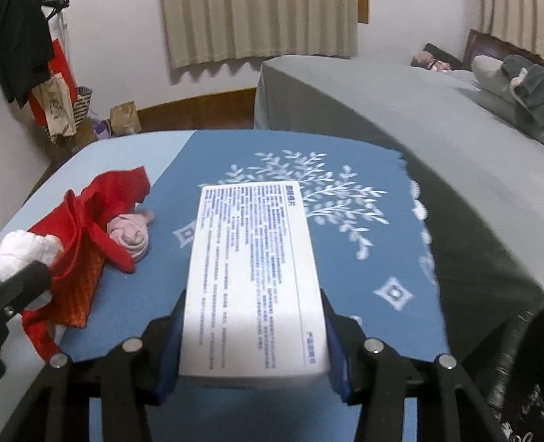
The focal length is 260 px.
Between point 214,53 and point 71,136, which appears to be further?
point 214,53

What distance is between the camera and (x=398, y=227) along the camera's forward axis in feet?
0.815

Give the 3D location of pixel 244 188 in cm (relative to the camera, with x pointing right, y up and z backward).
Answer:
(-1.5, 1.8, -14.3)

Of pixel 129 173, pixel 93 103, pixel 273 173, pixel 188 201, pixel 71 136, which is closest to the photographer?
pixel 129 173

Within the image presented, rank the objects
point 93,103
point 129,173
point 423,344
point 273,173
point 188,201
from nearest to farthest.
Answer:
point 423,344, point 129,173, point 188,201, point 273,173, point 93,103

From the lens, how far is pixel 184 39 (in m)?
1.507

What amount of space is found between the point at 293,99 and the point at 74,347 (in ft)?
4.093

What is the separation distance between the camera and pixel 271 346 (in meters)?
0.086

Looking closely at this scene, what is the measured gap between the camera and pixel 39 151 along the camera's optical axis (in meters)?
1.109

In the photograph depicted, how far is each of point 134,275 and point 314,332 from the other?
0.180 meters

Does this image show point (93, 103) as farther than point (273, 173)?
Yes

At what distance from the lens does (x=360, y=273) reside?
207 millimetres

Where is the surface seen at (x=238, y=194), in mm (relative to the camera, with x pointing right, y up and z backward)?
(-18, 14, -139)

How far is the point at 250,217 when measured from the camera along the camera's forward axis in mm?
128

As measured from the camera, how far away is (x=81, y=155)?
0.409 m

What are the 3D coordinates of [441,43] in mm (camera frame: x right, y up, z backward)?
(1875, 1933, -1909)

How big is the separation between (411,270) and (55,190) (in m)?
0.500

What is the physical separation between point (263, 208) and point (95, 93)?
2223mm

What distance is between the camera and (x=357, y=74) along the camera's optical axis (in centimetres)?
104.7

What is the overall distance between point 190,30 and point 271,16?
0.617 m

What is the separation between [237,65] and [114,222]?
6.663 feet

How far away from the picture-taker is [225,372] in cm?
7.9

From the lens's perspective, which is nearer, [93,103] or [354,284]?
[354,284]
